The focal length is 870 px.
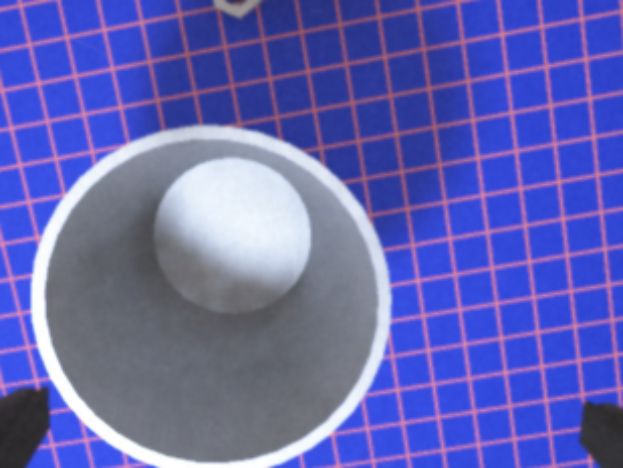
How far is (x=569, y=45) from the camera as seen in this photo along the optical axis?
31.7 centimetres

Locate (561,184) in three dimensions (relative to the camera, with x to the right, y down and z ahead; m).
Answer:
(0.090, -0.018, 0.325)

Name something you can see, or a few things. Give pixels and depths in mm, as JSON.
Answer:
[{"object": "cup", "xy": [210, 299], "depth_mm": 324}]

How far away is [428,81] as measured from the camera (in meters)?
0.317

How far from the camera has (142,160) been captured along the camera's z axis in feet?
0.746

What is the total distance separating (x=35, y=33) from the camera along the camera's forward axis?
1.014 ft

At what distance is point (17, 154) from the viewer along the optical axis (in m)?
0.316

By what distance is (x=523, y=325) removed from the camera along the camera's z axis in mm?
334

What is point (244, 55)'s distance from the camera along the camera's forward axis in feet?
1.028

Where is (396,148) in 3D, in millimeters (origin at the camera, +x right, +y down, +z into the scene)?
(30, -31, 321)

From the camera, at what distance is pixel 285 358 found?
10.87 inches
